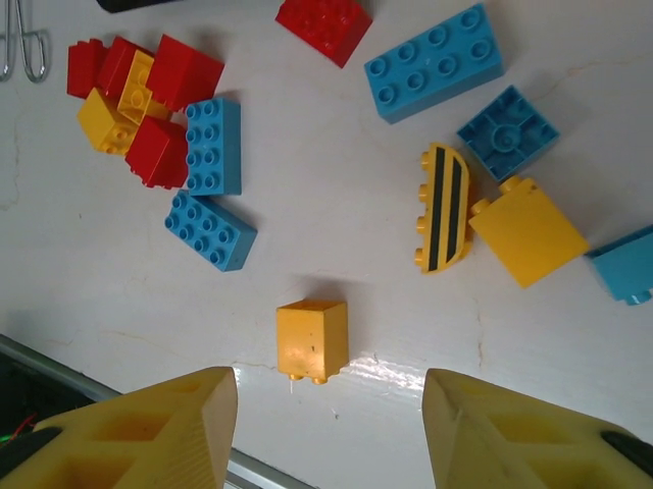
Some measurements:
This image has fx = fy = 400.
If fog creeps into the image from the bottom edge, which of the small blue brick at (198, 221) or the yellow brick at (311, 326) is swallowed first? The yellow brick
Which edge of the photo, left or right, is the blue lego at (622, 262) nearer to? Right
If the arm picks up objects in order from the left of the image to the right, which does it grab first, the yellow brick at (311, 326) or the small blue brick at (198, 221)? The small blue brick
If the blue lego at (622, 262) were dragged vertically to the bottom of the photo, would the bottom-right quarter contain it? Yes
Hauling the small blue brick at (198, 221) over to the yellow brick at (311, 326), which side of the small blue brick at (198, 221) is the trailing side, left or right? Left
